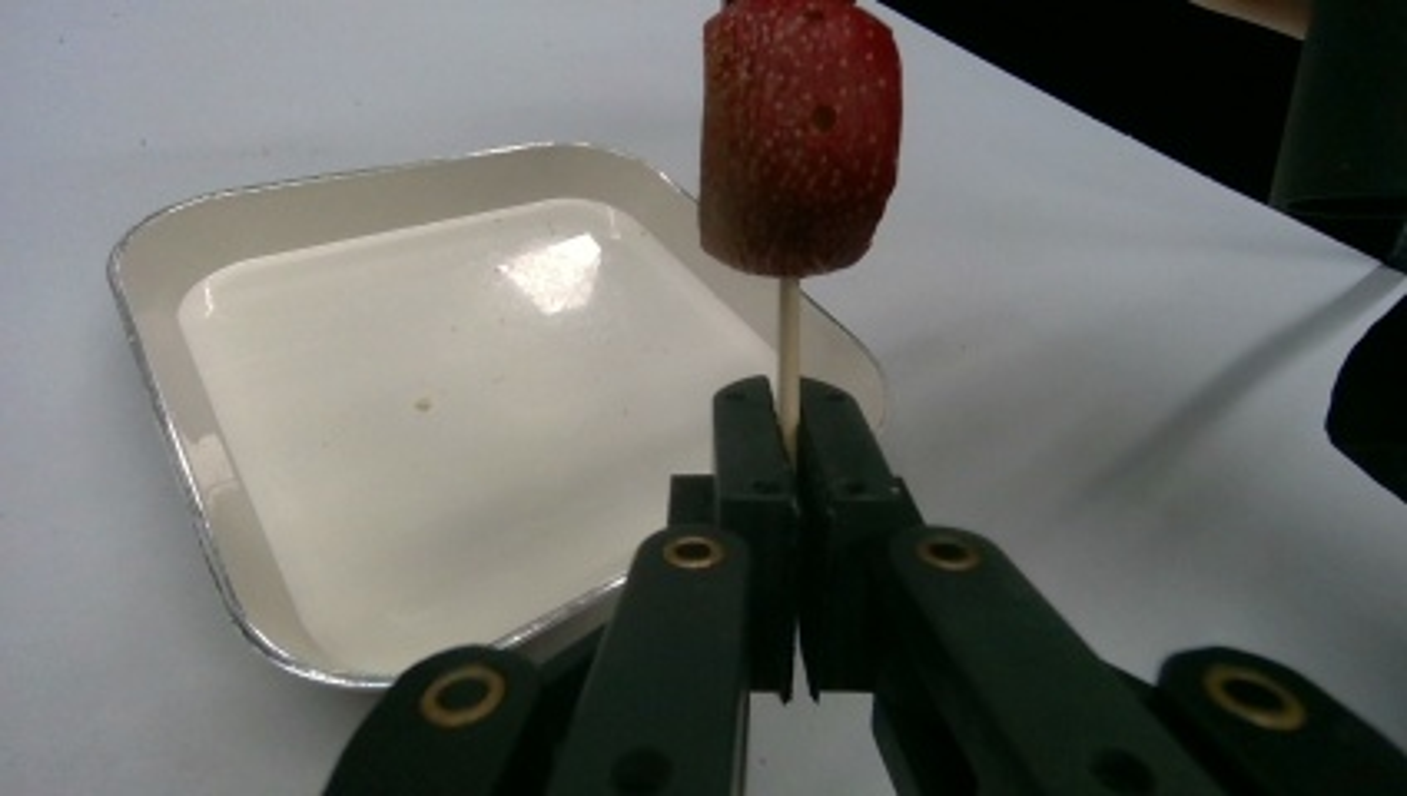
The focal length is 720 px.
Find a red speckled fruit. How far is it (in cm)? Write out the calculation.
Position in the image: (804, 101)
Endpoints: (705, 139), (897, 139)
Size in pixels = 897 - 705 = 192 px
True size ~ 2.1 cm
Depth = focal length * true size / size in pixels = 720 * 2.1 / 192 = 7.9 cm
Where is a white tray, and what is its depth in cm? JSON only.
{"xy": [443, 339], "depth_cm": 18.8}
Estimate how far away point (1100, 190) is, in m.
0.352
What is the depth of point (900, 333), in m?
0.235
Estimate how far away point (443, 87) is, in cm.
29.3
